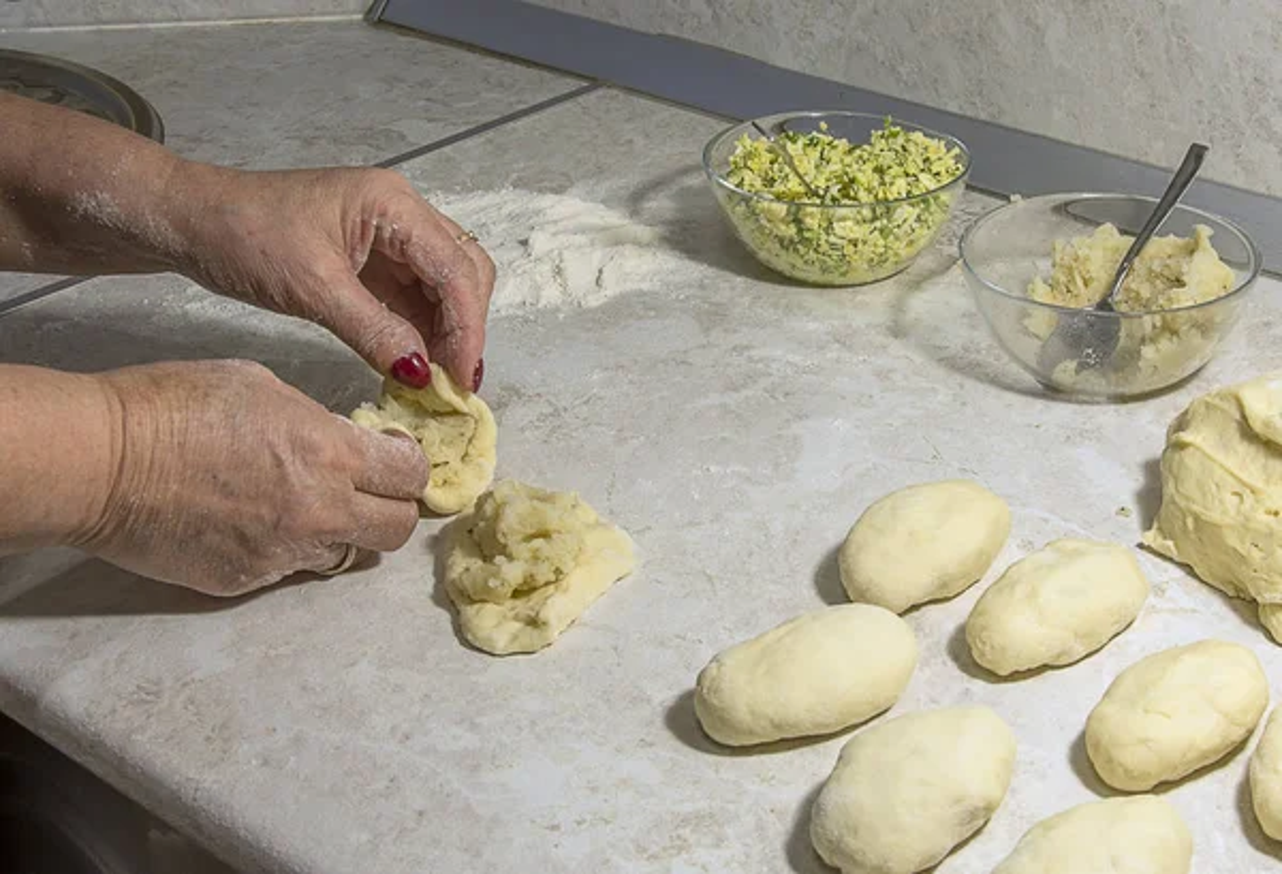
Operator: Say how far the glass bowl with mashed potato at (x=1082, y=268) is from the metal spoon at (x=1107, y=332).
Options: 0.16 m | 0.08 m | 0.71 m | 0.34 m
Robot: 0.08 m
Operator: What depth would a depth sensor at the camera report for the mashed potato at (x=1144, y=298)?
Options: 0.82 m | 2.95 m | 1.26 m | 1.93 m
Robot: 1.26 m
Operator: So how far is the raw dough bun at (x=806, y=676) from the mashed potato at (x=1144, y=298)?
Options: 0.76 m | 1.56 m | 0.37 m
Robot: 0.37 m
Operator: Calculate the distance from the spot at pixel (x=883, y=695) to the spot at pixel (x=827, y=276).
Options: 0.20 m | 1.60 m | 0.79 m | 0.39 m
Robot: 0.39 m
Operator: Tell me how far into the scene the raw dough bun at (x=806, y=676) sits, measured from the camera.
Options: 1.02 m | 0.54 m
Robot: 1.02 m
Operator: Pick the nearer of the spot at pixel (x=883, y=695) and the glass bowl with mashed potato at (x=1082, y=268).
Options: the spot at pixel (x=883, y=695) | the glass bowl with mashed potato at (x=1082, y=268)
Robot: the spot at pixel (x=883, y=695)
Operator: what is distance of the metal spoon at (x=1107, y=332) to the camera
Options: 1.22 m | 4.81 m | 3.04 m | 1.92 m
Robot: 1.22 m
